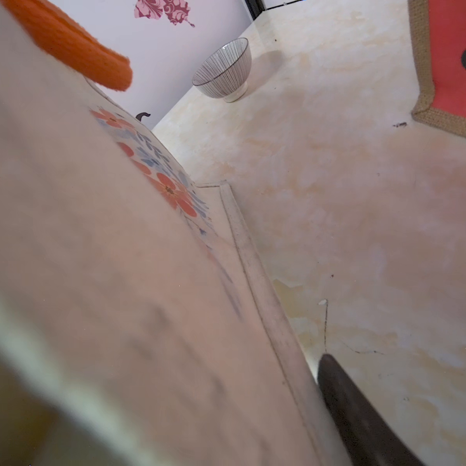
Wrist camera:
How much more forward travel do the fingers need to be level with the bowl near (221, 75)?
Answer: Something like 40.5 cm.
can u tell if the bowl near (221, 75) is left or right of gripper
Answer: Left, judging by the image.
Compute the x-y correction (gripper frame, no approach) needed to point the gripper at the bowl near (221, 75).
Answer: It's 4.5 cm to the left and 10.0 cm up in the gripper's frame.
